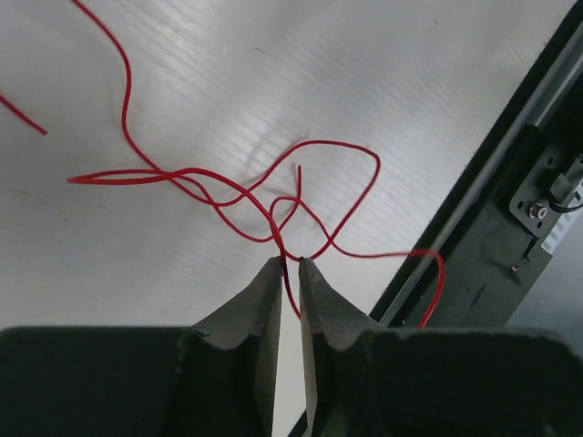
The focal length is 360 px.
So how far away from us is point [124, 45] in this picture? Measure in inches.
5.8 in

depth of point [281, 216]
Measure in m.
0.208 m

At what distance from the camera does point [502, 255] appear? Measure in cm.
30.3 cm

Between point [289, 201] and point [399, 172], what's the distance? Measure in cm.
7.8 cm

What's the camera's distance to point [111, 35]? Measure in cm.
14.4 cm

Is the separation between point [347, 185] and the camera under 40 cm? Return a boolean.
True

